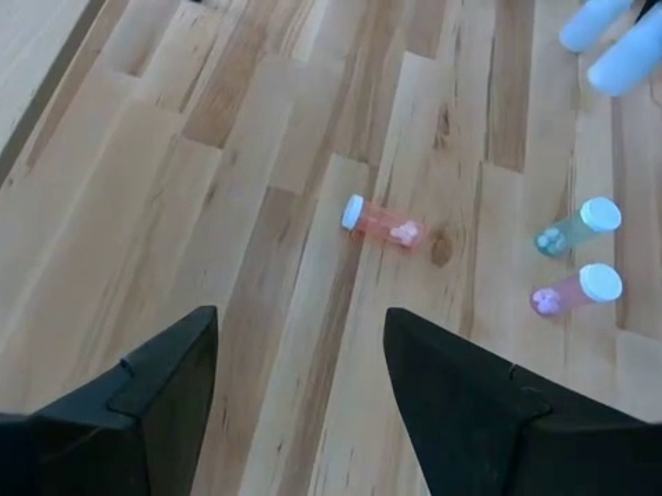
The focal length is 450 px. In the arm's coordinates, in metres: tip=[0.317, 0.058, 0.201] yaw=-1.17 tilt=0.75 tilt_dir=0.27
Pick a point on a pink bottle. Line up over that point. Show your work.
Pink bottle: at (592, 287)
Spot straight below the gripper: (247, 399)
Error right in the image ~ 0.234 m
Error up in the image ~ 0.070 m
Image right, in the arm's axes = (cos(yaw), sin(yaw)) = (cos(-1.17), sin(-1.17)) = (0.390, -0.921)
Image up, in the arm's axes = (-sin(yaw), cos(yaw)) = (0.921, 0.390)
Move = error right * image right + error up * image up = 0.234 * (0.390, -0.921) + 0.070 * (0.921, 0.390) = (0.156, -0.188) m
Goal = tip + move = (0.317, 0.058) + (0.156, -0.188) = (0.473, -0.130) m
Length of the move = sqrt(0.156**2 + (-0.188)**2) = 0.244 m
Lined up already (within 0.02 m)? 0.244 >= 0.02, so no
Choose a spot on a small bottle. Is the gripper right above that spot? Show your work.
Small bottle: at (595, 221)
Spot straight below the gripper: (247, 399)
Error right in the image ~ 0.249 m
Error up in the image ~ 0.121 m
Image right, in the arm's axes = (cos(yaw), sin(yaw)) = (cos(-1.17), sin(-1.17)) = (0.390, -0.921)
Image up, in the arm's axes = (-sin(yaw), cos(yaw)) = (0.921, 0.390)
Move = error right * image right + error up * image up = 0.249 * (0.390, -0.921) + 0.121 * (0.921, 0.390) = (0.209, -0.182) m
Goal = tip + move = (0.317, 0.058) + (0.209, -0.182) = (0.526, -0.124) m
Length of the move = sqrt(0.209**2 + (-0.182)**2) = 0.277 m
Lined up (within 0.02 m)? 0.277 >= 0.02, so no
